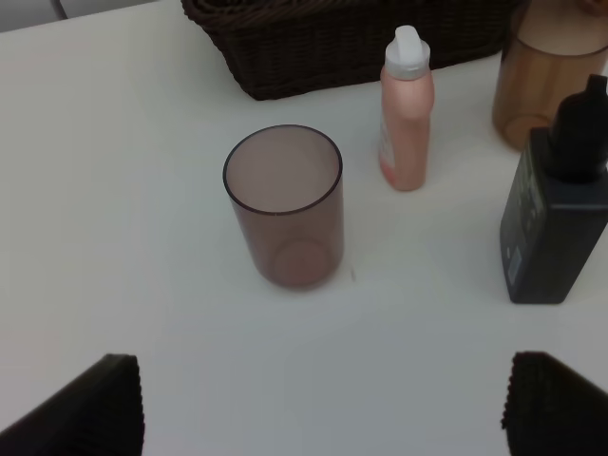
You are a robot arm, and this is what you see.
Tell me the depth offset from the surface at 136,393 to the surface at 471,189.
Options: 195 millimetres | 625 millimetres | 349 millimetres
349 millimetres
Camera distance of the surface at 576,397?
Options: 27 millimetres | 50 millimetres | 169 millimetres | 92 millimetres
92 millimetres
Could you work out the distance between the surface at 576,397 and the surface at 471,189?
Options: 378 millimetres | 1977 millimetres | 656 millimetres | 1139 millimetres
378 millimetres
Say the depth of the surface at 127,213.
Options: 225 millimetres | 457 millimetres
457 millimetres
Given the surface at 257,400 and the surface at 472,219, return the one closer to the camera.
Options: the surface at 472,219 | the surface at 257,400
the surface at 257,400
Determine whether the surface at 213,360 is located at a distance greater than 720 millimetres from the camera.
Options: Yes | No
No
